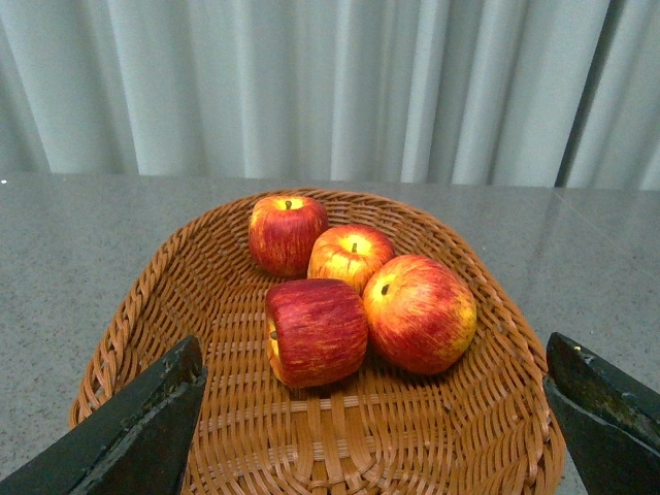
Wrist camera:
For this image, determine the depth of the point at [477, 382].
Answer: around 0.240 metres
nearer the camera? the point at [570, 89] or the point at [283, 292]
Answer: the point at [283, 292]
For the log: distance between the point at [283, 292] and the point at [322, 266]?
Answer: around 0.058 metres
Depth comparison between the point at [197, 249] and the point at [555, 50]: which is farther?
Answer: the point at [555, 50]
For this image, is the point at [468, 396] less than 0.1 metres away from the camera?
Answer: no
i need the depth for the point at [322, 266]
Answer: around 0.298 metres
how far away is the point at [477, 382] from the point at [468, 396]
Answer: around 0.010 metres
